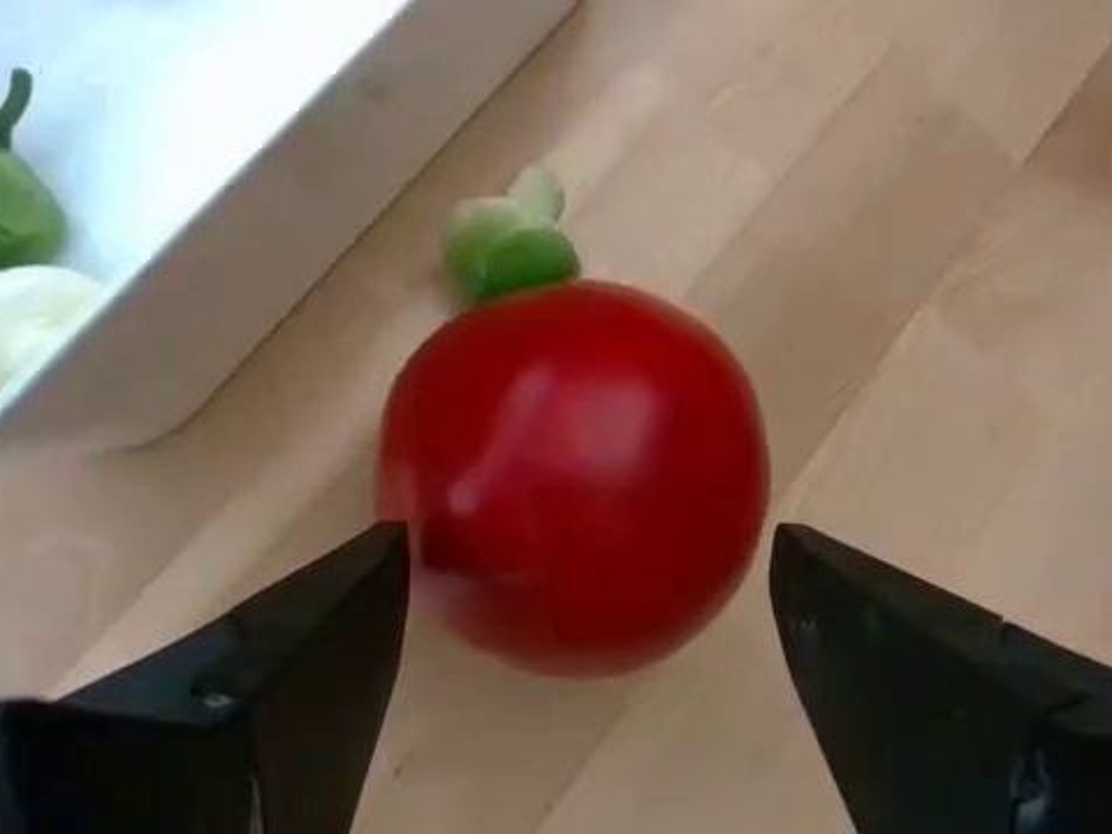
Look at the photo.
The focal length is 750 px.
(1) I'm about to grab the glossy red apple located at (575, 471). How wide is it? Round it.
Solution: 0.06 meters
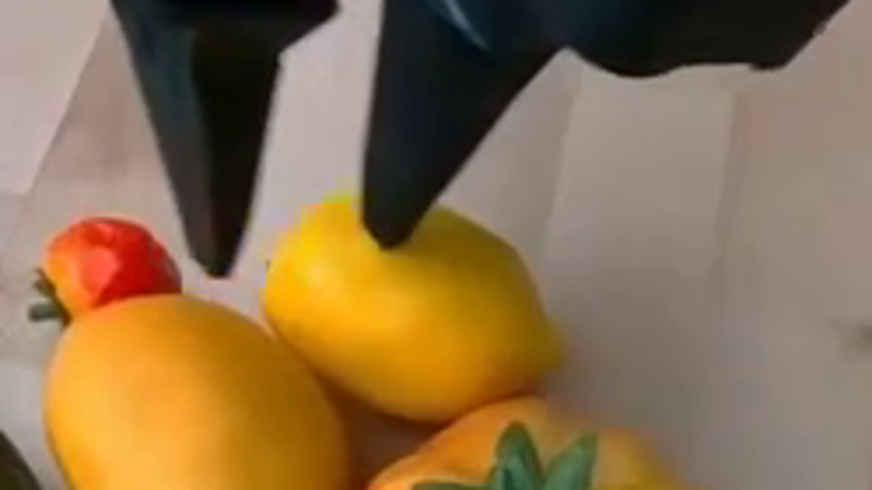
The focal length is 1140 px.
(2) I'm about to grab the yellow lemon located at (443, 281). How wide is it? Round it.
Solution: 0.07 meters
